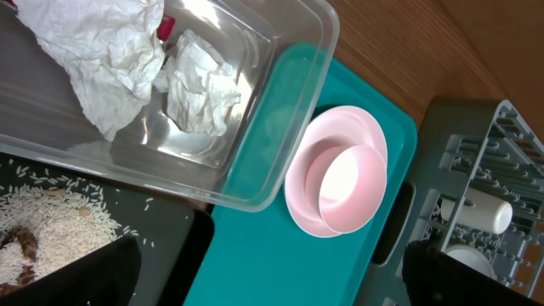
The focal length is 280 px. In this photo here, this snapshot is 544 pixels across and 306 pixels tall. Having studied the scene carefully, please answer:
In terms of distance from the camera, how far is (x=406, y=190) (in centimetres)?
47.3

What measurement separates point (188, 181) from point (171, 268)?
100 mm

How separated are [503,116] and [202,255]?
52.1 centimetres

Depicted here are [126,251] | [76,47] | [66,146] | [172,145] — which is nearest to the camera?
[126,251]

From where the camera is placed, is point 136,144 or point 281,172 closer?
point 281,172

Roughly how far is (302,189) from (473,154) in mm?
275

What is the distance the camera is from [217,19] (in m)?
0.28

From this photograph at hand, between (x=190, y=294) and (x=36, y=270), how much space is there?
154 mm

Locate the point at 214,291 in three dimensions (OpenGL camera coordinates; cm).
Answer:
(-7.2, -17.1, -34.1)

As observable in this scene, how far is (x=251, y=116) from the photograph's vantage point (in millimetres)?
319

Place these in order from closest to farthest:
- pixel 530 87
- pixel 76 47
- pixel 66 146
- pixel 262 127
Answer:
pixel 76 47
pixel 66 146
pixel 262 127
pixel 530 87

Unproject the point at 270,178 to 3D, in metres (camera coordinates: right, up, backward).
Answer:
(-0.001, -0.022, -0.240)

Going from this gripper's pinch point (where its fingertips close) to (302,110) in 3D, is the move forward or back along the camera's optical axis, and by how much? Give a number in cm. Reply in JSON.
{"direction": "forward", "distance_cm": 14.3}

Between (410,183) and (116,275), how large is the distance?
484 millimetres

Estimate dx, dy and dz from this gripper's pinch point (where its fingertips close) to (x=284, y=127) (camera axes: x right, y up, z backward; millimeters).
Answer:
(12, 57, -156)

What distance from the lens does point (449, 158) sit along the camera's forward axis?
0.44 metres

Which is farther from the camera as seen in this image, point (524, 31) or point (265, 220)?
point (524, 31)

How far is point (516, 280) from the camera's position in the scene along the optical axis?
66.8cm

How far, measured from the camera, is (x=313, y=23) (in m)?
0.25

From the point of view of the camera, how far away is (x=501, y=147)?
1.793 ft

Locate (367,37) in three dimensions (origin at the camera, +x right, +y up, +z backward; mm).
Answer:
(138, 167, -398)

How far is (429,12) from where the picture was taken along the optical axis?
45.3cm

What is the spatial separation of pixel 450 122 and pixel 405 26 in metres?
0.17

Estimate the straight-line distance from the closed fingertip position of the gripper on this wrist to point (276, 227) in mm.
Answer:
286

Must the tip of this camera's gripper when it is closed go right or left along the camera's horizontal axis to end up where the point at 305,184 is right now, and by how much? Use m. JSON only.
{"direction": "right", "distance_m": 0.046}

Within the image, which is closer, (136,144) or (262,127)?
(136,144)

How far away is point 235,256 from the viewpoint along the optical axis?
0.35 m
